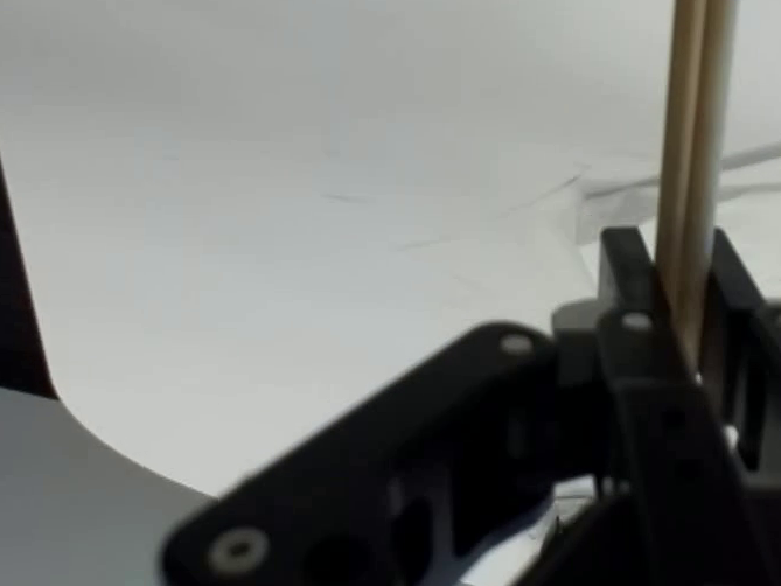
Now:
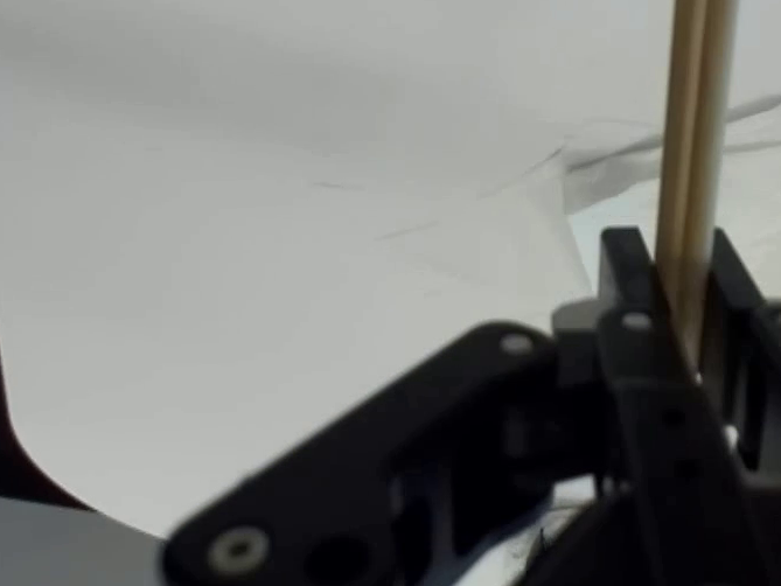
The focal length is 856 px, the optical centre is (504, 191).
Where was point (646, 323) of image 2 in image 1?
on the gripper
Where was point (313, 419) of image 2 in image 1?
[335, 403]
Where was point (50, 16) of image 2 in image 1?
[64, 30]
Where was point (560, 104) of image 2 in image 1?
[575, 135]
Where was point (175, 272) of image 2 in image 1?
[197, 266]
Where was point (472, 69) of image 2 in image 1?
[483, 97]
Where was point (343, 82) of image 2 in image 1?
[354, 103]
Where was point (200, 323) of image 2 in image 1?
[223, 313]
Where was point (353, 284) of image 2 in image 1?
[369, 287]
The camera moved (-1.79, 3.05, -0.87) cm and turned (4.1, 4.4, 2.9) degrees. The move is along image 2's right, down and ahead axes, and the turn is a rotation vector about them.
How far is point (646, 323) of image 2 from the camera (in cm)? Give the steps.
Same point in image 1: it moves with the camera, so can't triangulate
Estimated depth ≈ 12.8 cm
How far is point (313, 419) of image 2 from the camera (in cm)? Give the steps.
Same point in image 1: (335, 403)
Lens distortion: small
With the camera's turn undone = (335, 403) rotated by (-4.1, -4.4, -2.9) degrees = (274, 484)
Shift in y = 484 - 419 = 65 px
Pixels from centre = 484 - 191 = 293 px
Depth = (focal length × move down - pixels from centre × move ahead) / shift = (856 × 3.05 - 293 × (-0.87)) / 65 = (2610.8 - (-254.91)) / 65 = 2865.71 / 65 = 44.1 cm
